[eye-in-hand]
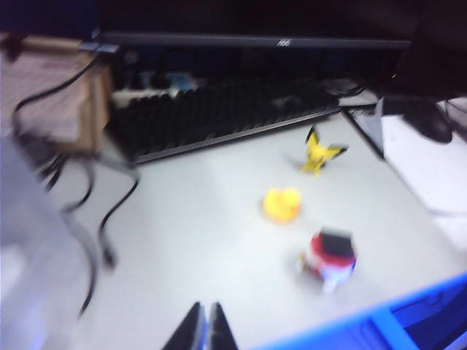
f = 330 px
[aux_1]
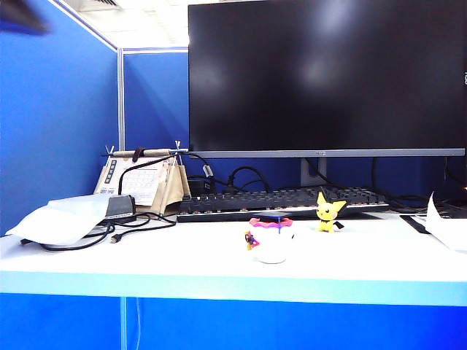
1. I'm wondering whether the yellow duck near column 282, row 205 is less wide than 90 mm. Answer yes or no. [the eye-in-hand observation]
yes
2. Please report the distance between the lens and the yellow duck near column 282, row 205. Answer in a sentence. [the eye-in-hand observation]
The camera's distance to the yellow duck near column 282, row 205 comes out to 437 mm.
